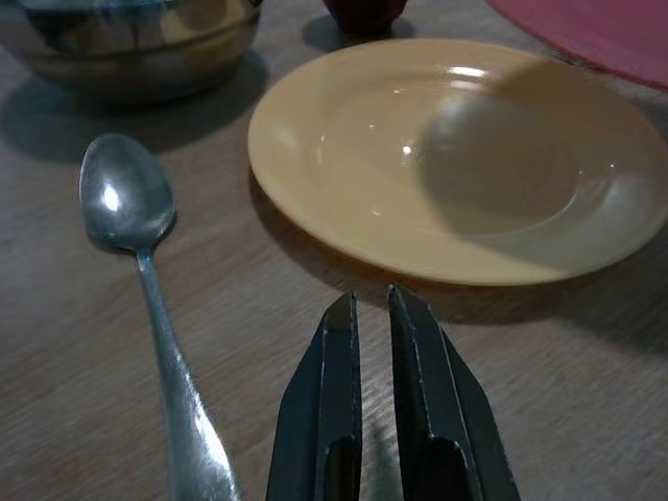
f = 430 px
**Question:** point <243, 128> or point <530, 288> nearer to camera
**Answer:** point <530, 288>

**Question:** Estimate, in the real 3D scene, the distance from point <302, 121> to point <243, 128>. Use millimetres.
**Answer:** 41 millimeters

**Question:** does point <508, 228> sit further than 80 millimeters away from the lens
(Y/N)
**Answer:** Y

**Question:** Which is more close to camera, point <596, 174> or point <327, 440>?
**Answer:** point <327, 440>

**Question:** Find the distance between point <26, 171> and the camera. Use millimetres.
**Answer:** 214 millimeters

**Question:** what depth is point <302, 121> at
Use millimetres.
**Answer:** 216 millimeters

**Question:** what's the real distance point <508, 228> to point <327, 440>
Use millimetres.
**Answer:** 144 millimeters

